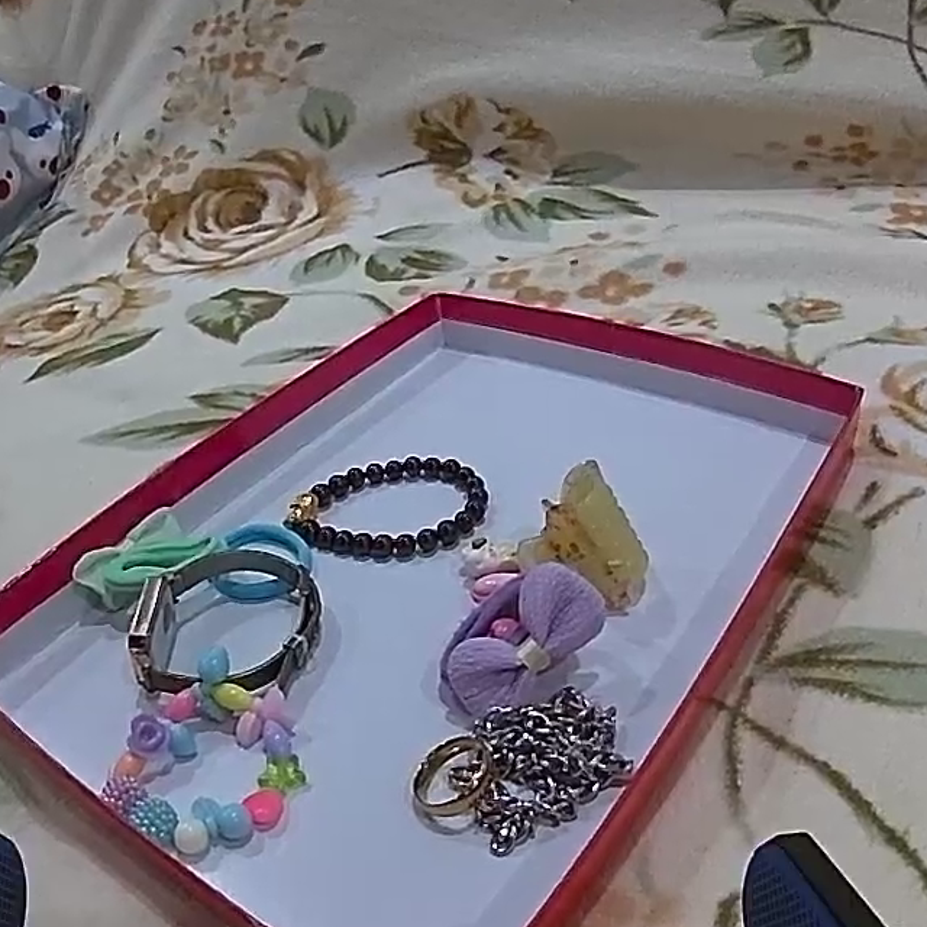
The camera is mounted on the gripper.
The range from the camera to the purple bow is 24.2 cm.
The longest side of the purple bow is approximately 4.9 cm.
